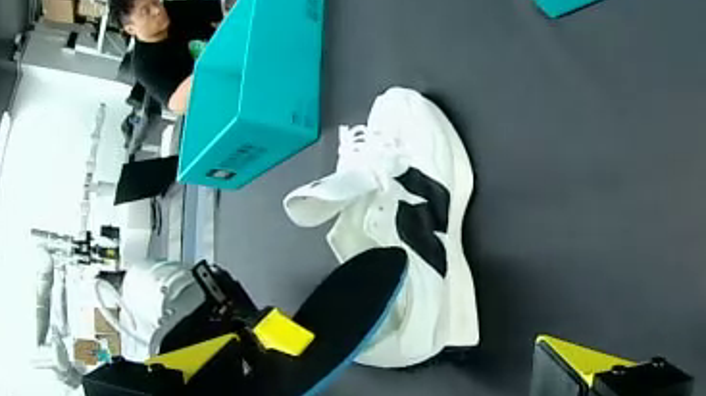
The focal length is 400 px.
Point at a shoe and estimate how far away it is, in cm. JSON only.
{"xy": [439, 185], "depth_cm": 37.8}
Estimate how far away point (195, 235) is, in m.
1.144
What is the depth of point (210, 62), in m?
0.859
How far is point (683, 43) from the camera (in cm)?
24.5
